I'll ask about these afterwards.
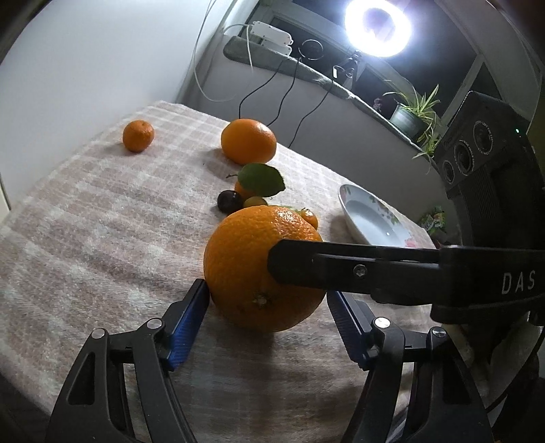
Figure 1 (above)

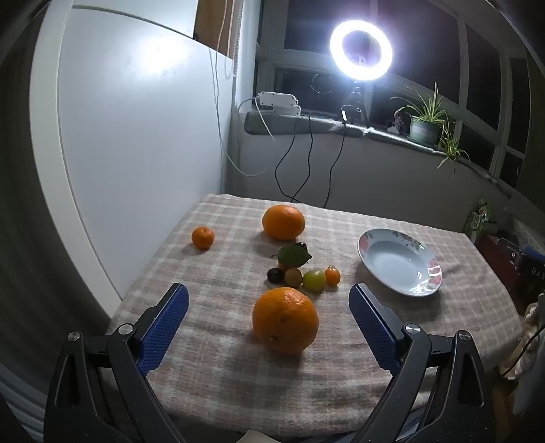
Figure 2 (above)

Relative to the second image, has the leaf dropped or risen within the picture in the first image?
Risen

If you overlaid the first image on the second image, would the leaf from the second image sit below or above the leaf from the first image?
Below

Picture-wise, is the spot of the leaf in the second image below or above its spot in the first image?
Below

